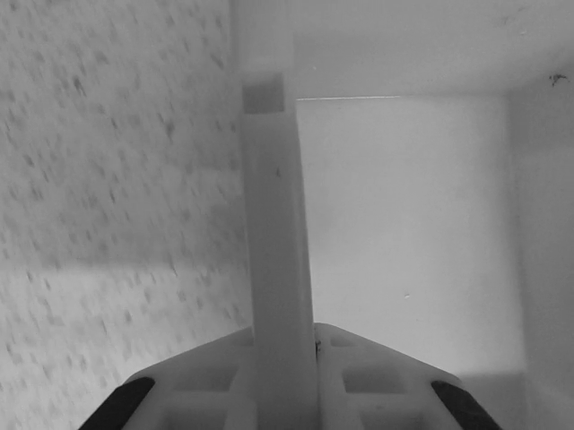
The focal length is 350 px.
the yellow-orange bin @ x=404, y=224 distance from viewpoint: 13.9 centimeters
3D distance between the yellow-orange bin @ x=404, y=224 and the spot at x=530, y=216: 4.9 centimeters
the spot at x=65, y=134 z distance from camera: 12.7 centimeters
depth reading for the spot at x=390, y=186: 13.8 centimeters
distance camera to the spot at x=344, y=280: 13.8 centimeters
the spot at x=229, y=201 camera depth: 13.3 centimeters
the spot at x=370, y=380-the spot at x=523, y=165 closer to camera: the spot at x=370, y=380
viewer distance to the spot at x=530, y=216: 13.6 centimeters
